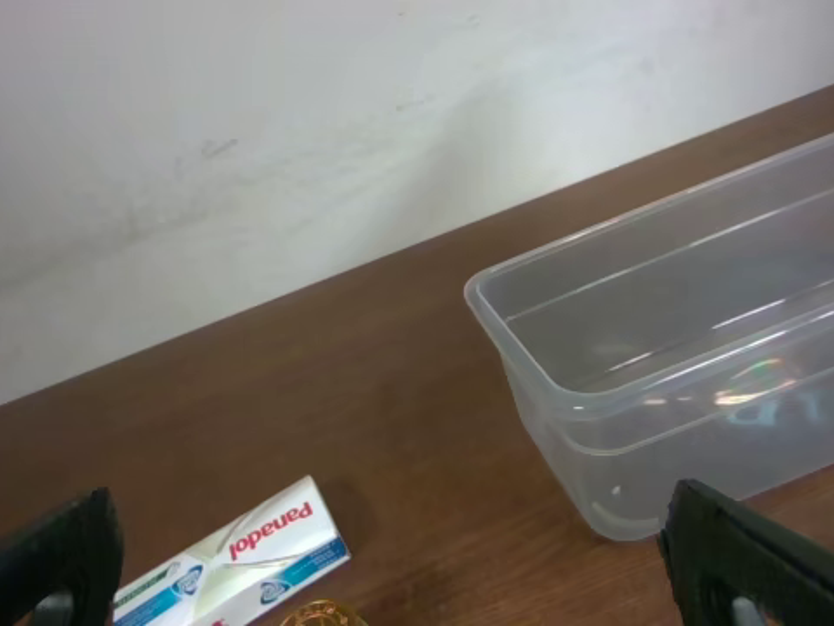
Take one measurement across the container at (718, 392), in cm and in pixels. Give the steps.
Actual size ≈ 15.3 cm
Edge pixels: (696, 188), (807, 472)
Size in the image = √((807 − 696)² + (472 − 188)²) = 305 px
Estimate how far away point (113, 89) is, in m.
0.510
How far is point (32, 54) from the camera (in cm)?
48.6
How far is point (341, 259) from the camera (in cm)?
62.6
